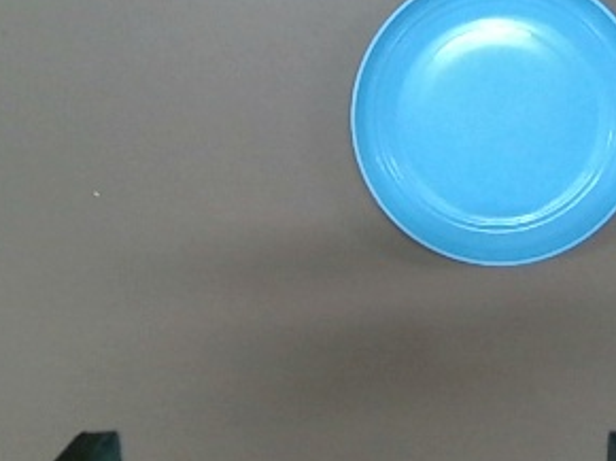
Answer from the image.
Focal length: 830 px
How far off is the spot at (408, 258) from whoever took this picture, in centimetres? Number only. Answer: 57.8
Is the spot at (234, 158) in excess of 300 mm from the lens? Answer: Yes
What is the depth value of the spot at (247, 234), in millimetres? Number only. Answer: 588
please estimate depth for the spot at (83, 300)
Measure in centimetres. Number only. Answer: 61.4
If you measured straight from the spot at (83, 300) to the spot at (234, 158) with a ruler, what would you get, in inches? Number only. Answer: 5.9
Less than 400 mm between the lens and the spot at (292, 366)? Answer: No
